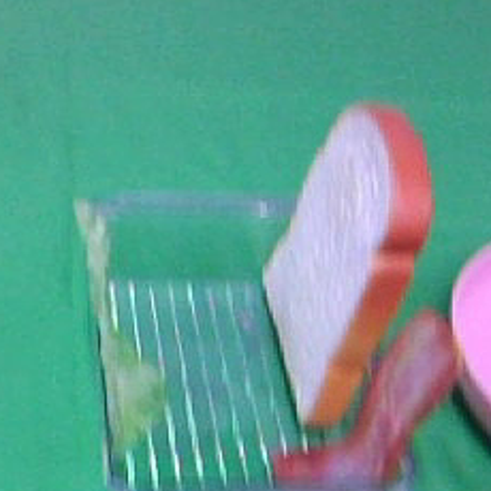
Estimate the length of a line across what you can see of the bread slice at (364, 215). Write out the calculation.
Real size ≈ 14.3 cm
Endpoints: (289, 381), (407, 121)
Size in pixels = √((407 - 289)² + (381 - 121)²) = 286 px
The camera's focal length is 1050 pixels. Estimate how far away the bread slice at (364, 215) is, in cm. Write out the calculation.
Depth = focal length · real size / size in pixels = 1050 · 14.3 / 286 = 52.5 cm
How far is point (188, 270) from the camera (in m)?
0.601
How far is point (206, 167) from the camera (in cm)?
68.4
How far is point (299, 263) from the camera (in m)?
0.543
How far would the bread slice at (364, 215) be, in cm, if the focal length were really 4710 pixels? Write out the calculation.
Depth = focal length · real size / size in pixels = 4710 · 14.3 / 286 = 235.5 cm
